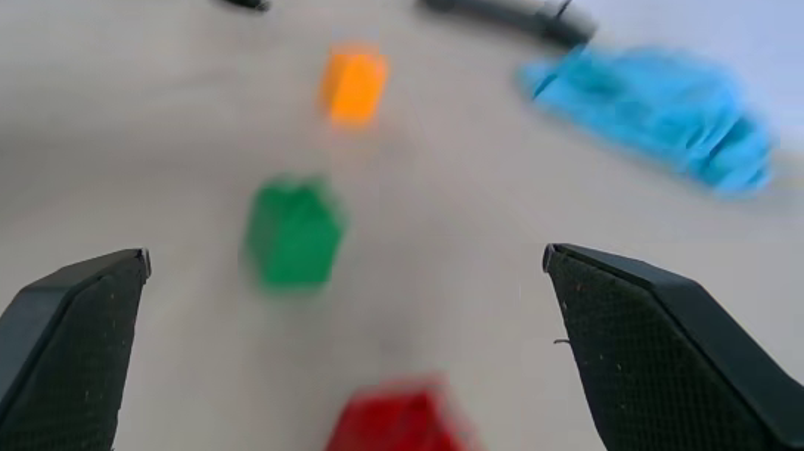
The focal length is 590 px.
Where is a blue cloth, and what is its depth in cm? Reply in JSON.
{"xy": [663, 109], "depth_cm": 48.8}
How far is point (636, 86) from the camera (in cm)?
50.1
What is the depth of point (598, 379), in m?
0.086
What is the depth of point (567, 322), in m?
0.097
